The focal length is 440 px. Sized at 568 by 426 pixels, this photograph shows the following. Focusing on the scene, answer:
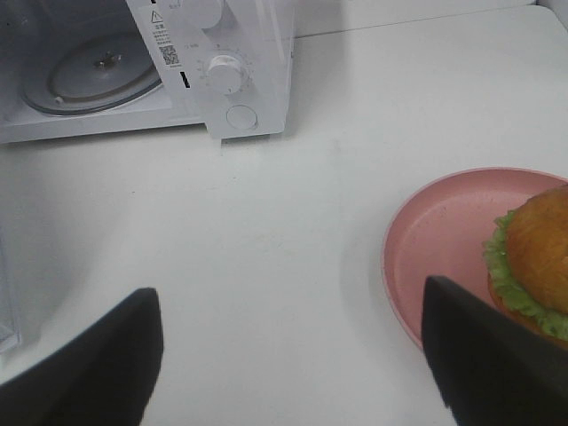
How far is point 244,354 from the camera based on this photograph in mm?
373

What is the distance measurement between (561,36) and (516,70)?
0.327 feet

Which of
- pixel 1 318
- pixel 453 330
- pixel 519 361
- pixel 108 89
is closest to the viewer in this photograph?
pixel 519 361

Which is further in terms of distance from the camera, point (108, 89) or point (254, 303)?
point (108, 89)

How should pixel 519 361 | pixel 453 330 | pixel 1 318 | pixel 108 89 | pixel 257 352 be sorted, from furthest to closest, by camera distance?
pixel 108 89
pixel 1 318
pixel 257 352
pixel 453 330
pixel 519 361

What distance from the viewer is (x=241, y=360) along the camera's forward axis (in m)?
0.370

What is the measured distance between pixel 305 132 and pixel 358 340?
0.267 m

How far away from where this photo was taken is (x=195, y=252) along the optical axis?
1.478 feet

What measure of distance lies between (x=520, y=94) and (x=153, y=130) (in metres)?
0.459

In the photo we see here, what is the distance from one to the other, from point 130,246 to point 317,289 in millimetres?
206

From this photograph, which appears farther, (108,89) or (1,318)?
(108,89)

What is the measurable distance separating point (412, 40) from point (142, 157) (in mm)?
407

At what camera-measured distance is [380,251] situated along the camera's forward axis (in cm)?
41.7

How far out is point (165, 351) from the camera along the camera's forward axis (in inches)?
15.19

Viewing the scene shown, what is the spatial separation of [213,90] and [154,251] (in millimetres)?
181

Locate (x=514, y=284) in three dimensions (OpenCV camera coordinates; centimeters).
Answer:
(16.5, 6.3, 32.2)

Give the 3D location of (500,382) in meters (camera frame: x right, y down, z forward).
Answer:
(0.040, 0.034, 0.082)

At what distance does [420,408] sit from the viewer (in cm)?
32.5

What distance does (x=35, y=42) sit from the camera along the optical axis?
708 mm

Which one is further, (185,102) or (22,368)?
(185,102)

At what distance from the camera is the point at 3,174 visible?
0.583 m

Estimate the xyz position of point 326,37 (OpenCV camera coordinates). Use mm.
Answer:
(64, -242, 679)

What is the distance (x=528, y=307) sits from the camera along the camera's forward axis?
315mm
